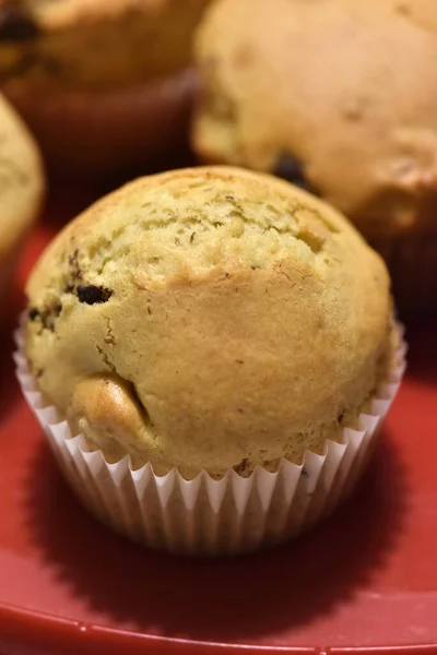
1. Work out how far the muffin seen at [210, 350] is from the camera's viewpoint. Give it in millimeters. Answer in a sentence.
The muffin seen at [210, 350] sits about 219 millimetres away.
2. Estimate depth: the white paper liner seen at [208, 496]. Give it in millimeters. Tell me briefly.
Roughly 228 millimetres.
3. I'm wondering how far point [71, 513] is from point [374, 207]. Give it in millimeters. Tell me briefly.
Roughly 88 millimetres in a straight line.
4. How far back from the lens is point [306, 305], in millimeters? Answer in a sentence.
It's 224 millimetres away.
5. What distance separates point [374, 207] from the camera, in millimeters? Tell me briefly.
Approximately 267 millimetres.
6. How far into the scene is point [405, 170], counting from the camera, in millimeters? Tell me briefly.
Maybe 266 millimetres.
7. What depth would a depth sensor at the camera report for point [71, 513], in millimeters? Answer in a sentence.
I'd say 251 millimetres.
